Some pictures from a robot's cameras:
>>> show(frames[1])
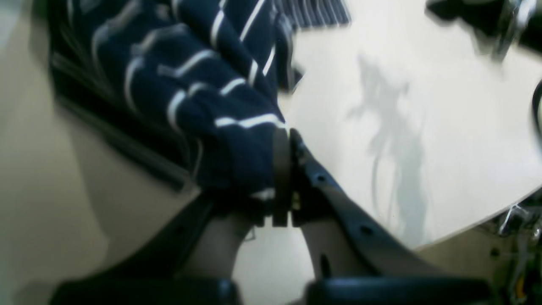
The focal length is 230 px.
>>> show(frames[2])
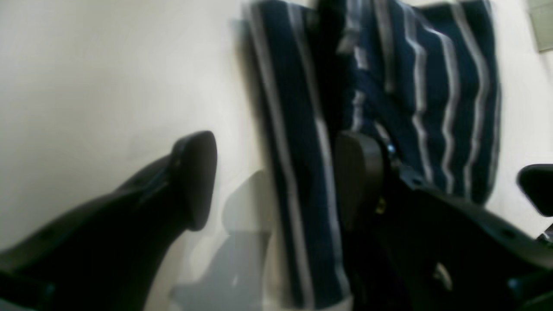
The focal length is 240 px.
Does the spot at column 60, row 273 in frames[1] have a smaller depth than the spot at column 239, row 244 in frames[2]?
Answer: no
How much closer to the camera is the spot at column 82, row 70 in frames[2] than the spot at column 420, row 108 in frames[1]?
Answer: 0.254 m
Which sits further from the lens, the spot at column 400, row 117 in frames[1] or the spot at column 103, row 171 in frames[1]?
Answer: the spot at column 400, row 117 in frames[1]
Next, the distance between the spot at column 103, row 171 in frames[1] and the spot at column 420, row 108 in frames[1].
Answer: approx. 0.431 m
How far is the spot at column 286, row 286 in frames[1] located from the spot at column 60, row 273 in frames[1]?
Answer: approx. 0.211 m
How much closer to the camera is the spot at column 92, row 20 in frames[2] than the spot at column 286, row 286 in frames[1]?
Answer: 0.143 m
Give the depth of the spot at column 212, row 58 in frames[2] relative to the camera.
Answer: approx. 0.146 m
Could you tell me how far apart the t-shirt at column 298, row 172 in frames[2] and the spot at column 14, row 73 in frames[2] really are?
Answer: approx. 0.149 m
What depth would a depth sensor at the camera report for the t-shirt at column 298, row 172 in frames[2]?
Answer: approx. 0.151 m
